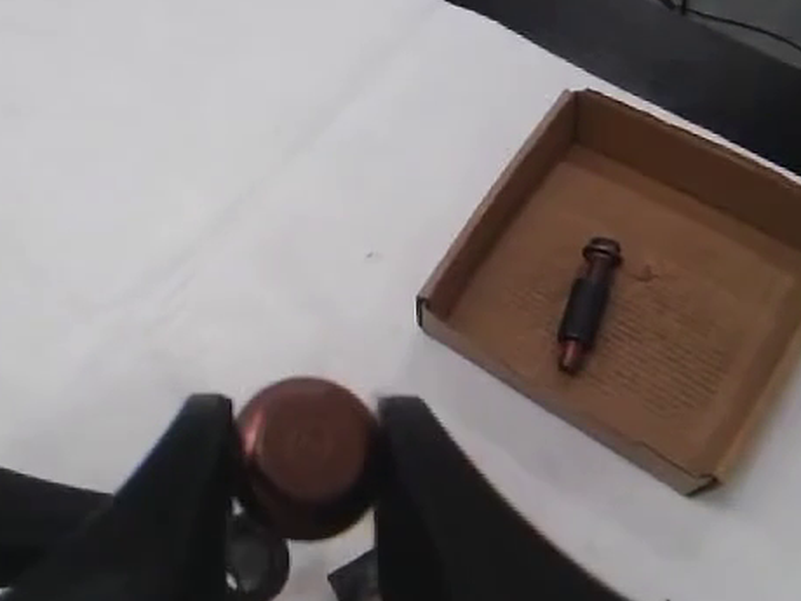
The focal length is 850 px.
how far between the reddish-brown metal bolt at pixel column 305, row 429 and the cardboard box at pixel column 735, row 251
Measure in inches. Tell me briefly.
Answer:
approx 16.2 inches
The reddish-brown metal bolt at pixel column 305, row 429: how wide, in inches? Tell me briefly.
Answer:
Best guess: 0.6 inches.
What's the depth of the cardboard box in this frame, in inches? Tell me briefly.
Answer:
Roughly 17.8 inches.
